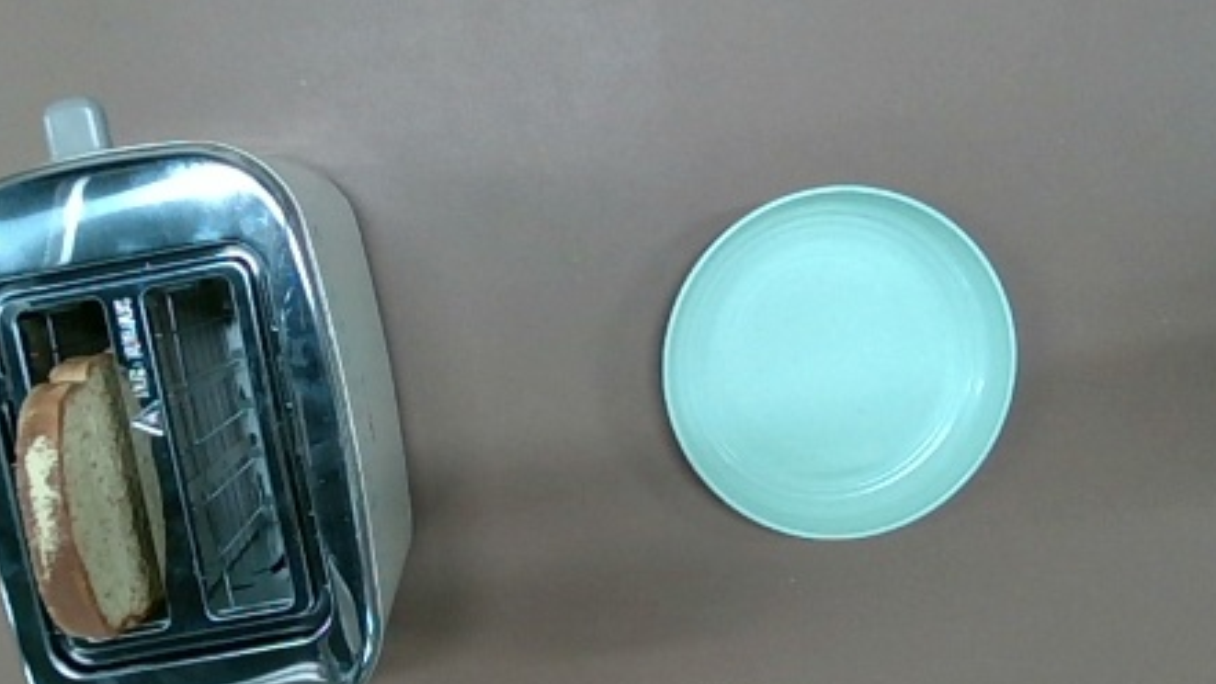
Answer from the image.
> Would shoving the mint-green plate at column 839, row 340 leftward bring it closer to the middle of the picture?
yes
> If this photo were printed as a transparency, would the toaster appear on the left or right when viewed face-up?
left
